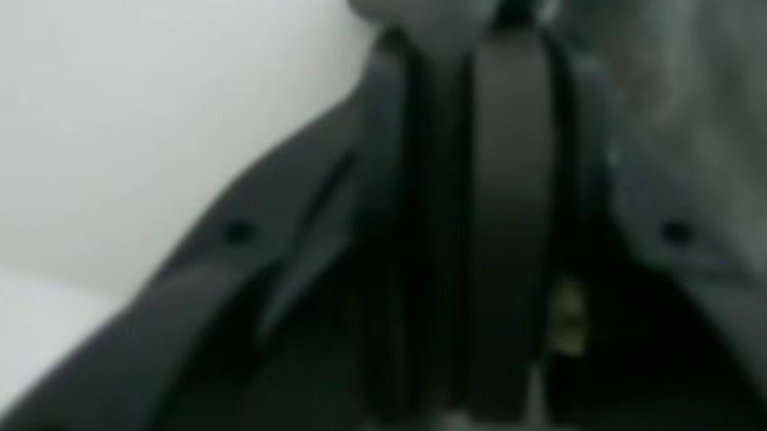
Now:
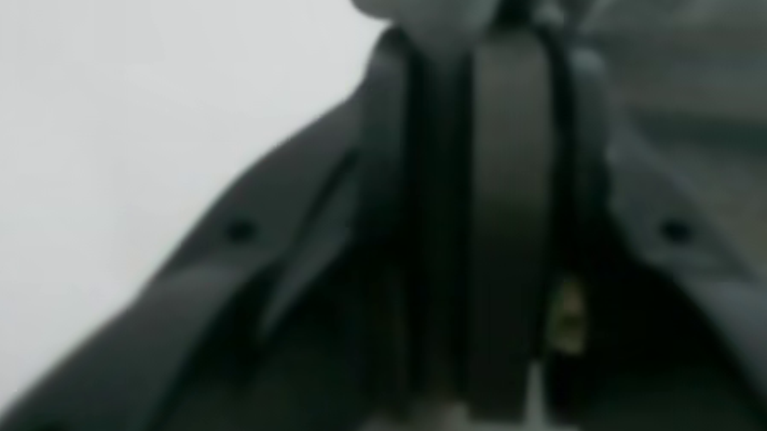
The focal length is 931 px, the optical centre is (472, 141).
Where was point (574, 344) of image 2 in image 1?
on the gripper
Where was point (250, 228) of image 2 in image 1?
on the gripper
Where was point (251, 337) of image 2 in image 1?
on the gripper
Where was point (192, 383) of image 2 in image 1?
on the gripper
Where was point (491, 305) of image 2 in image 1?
on the gripper
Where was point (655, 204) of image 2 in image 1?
on the gripper
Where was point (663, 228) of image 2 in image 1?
on the gripper
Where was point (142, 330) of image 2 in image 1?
on the gripper
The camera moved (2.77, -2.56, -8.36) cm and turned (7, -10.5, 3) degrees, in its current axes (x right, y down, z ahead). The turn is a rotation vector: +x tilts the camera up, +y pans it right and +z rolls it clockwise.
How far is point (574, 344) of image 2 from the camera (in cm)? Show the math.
Match in image 1: it moves with the camera, so can't triangulate
Depth by eye: about 9.8 cm
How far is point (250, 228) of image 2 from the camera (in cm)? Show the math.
Match in image 1: it moves with the camera, so can't triangulate
Depth by eye: about 8.9 cm
